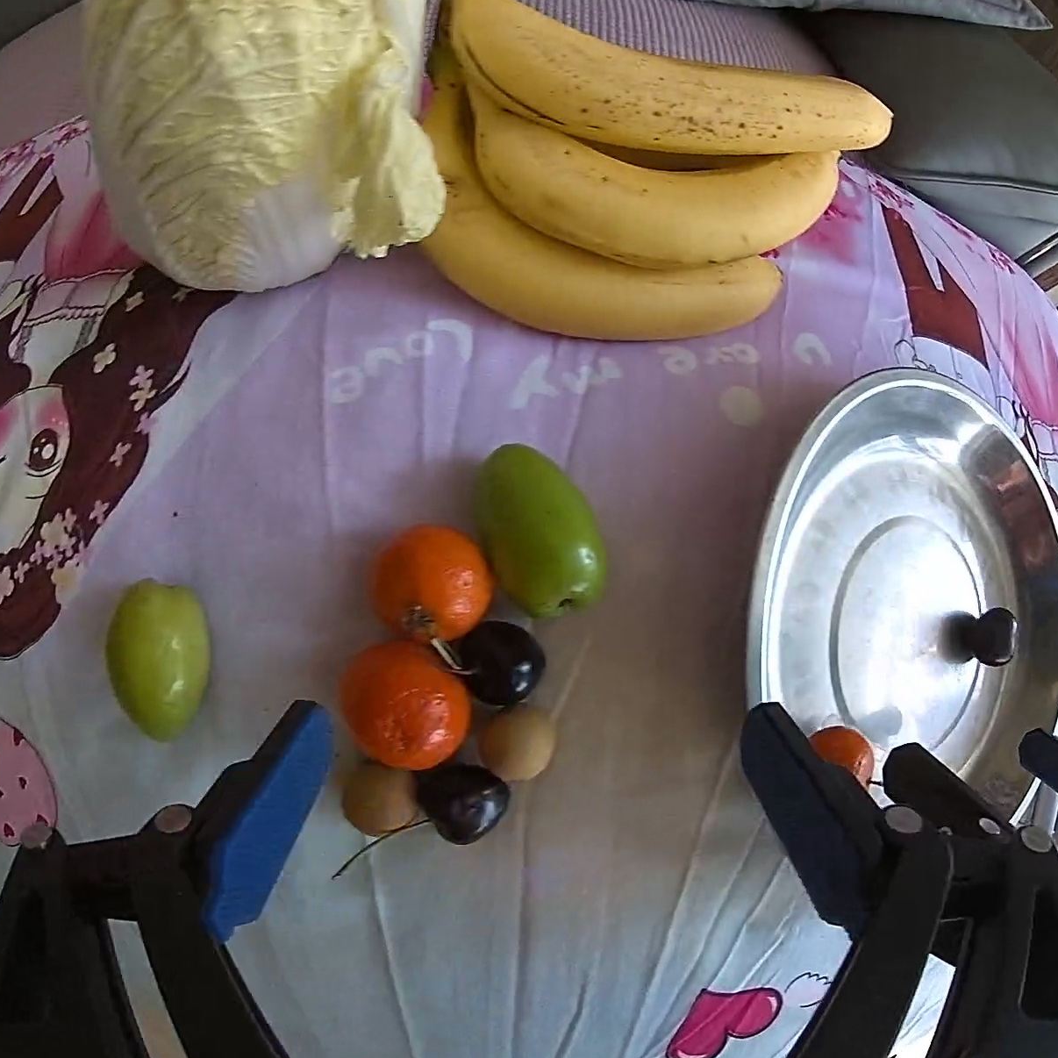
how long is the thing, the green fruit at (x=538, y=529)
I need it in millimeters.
around 56mm

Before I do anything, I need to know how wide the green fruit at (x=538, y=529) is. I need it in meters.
around 0.035m

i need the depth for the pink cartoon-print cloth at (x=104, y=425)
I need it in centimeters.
around 16.7cm

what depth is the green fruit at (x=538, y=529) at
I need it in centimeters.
around 16.0cm

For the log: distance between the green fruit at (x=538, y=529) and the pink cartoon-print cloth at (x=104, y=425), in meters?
around 0.187m

